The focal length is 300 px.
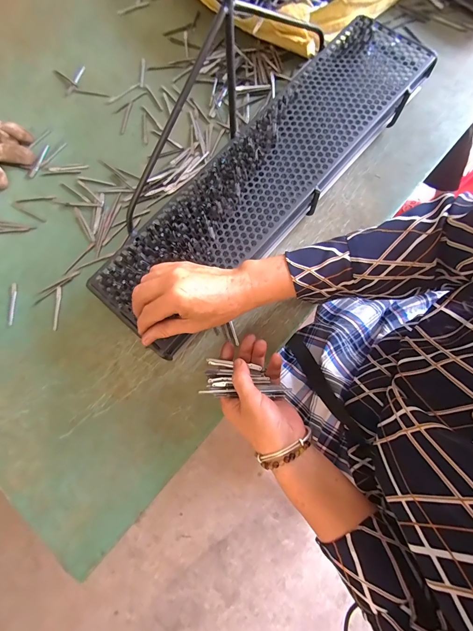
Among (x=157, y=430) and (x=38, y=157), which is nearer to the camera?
(x=157, y=430)

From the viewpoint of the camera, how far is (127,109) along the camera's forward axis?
539 mm

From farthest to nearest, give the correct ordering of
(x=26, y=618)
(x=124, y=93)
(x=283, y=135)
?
(x=26, y=618) → (x=124, y=93) → (x=283, y=135)

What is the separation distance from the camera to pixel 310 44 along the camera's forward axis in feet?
1.674

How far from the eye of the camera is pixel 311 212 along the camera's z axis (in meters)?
0.457

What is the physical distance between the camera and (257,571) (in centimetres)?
89.5

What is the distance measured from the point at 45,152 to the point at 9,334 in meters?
0.320

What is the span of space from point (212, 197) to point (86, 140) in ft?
1.001

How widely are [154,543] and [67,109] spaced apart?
3.717ft

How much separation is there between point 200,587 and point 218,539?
0.445 feet

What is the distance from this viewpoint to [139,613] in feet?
2.837

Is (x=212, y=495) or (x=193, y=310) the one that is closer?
(x=193, y=310)

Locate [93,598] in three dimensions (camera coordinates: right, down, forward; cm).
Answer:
(-43.9, 86.7, 91.1)

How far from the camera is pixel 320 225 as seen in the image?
1.542ft

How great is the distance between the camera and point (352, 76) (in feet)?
1.472

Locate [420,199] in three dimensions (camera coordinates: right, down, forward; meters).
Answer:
(0.727, -0.457, 1.176)

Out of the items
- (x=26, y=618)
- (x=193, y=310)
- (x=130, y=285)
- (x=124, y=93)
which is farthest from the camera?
(x=26, y=618)

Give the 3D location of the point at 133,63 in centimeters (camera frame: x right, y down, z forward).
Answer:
(-19.5, -47.8, 56.4)

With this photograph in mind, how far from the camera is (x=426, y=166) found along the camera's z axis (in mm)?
496

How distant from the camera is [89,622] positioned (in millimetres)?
876

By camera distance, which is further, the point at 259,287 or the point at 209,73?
the point at 209,73

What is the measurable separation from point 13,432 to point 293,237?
485 millimetres

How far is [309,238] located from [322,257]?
169 millimetres
